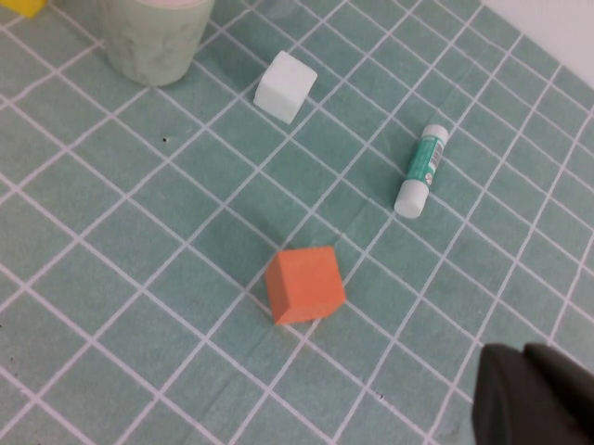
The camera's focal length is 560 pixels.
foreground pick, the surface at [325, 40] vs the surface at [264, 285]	the surface at [264, 285]
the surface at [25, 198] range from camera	344 mm
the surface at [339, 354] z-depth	361 mm
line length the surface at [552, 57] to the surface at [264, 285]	408 mm
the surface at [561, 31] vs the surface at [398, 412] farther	the surface at [561, 31]
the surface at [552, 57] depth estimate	572 mm
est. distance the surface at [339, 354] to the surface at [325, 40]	272 mm
